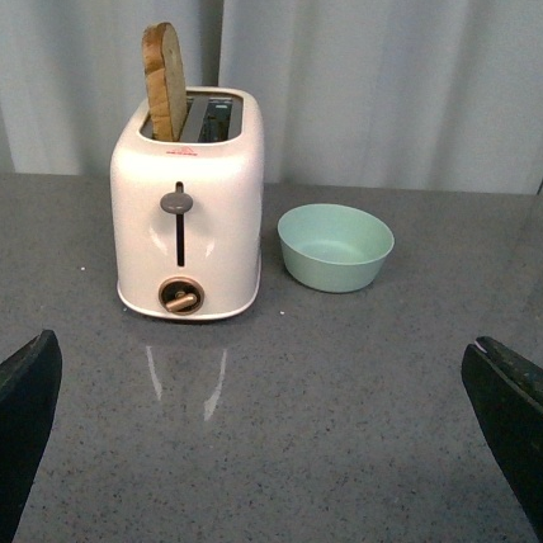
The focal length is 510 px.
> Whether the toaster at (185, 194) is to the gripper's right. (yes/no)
No
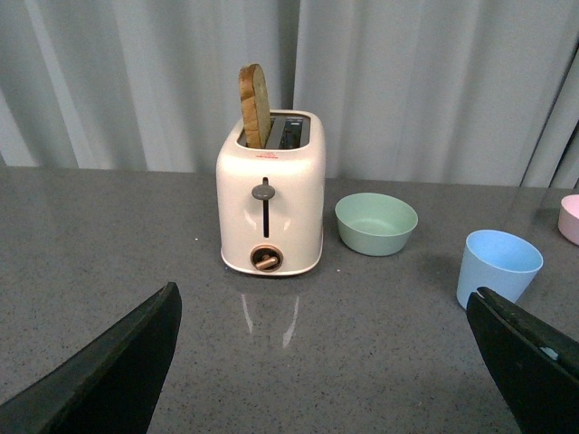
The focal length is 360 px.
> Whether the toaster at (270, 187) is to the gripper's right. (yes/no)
No
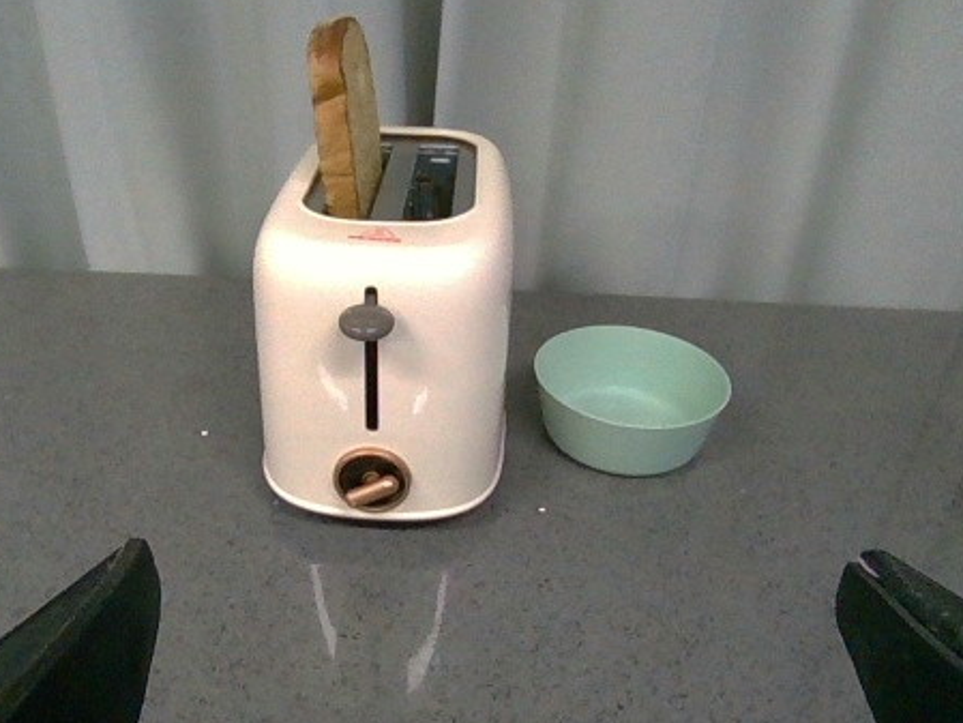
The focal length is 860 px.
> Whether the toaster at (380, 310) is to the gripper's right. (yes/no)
No
